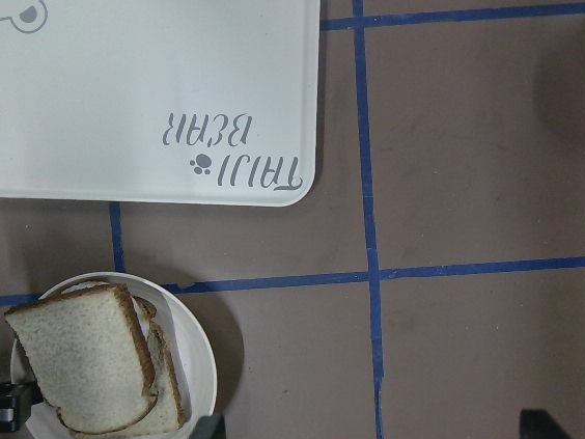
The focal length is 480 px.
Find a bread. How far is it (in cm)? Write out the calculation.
Position in the image: (81, 339)
Edge pixels: (37, 378), (145, 343)
Size in pixels = √((145 − 37)² + (378 − 343)²) = 114 px
Real size ≈ 10.4 cm
Depth = focal length × real size / size in pixels = 480 × 10.4 / 114 = 43.8 cm
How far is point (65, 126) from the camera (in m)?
0.46
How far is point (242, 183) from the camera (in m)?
0.46
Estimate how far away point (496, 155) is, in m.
0.46
